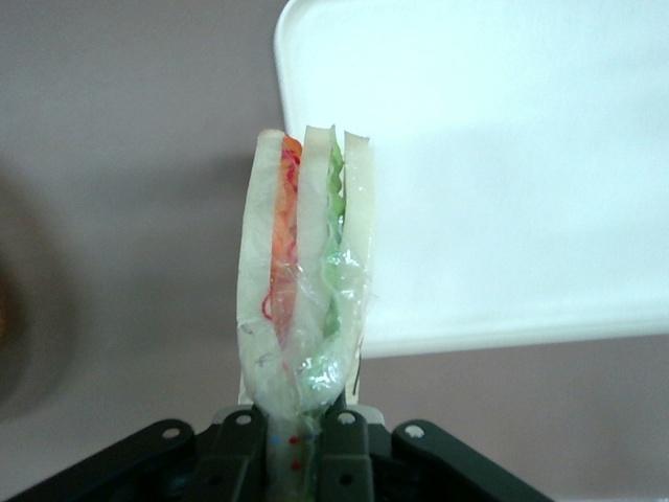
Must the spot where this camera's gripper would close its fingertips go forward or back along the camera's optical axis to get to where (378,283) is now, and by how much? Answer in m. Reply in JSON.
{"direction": "forward", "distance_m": 0.158}

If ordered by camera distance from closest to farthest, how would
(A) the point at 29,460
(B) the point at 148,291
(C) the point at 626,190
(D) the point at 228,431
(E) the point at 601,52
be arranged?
1. (D) the point at 228,431
2. (E) the point at 601,52
3. (C) the point at 626,190
4. (B) the point at 148,291
5. (A) the point at 29,460

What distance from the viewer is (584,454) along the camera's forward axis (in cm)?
37.4

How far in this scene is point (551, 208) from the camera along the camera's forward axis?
0.296 metres

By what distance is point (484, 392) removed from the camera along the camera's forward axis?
0.355 metres

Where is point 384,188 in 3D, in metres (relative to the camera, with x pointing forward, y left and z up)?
(0.297, -0.034, 0.049)

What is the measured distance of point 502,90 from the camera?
27.1cm

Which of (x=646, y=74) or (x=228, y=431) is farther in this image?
(x=646, y=74)

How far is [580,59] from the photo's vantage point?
26.2 cm

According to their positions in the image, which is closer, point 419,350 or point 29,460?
point 419,350

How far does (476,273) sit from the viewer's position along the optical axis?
0.316 meters

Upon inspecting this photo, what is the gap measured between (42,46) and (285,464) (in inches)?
12.54

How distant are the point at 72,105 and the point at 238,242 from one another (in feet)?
0.494

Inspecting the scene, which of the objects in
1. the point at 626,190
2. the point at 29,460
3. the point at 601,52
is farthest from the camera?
the point at 29,460

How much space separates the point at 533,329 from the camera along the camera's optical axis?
1.087 feet

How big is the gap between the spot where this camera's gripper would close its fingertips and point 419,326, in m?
0.187

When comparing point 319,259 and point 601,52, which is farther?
point 601,52

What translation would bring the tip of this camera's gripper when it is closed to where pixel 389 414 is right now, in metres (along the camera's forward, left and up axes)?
(0.205, -0.059, -0.092)

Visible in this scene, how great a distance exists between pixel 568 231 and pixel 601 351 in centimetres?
11.5

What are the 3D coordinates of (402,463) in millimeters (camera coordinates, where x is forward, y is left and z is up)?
(104, -17, -53)

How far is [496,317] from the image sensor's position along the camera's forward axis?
328 millimetres

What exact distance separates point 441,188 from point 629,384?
0.795 feet

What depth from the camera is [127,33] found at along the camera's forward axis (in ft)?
0.885

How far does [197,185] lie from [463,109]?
0.653 feet

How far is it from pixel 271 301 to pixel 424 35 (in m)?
0.223

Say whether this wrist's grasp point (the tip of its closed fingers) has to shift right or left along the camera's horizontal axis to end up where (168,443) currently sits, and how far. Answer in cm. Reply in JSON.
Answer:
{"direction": "left", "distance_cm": 3.1}

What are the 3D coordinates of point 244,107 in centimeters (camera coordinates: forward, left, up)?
(28.2, 6.5, 10.4)
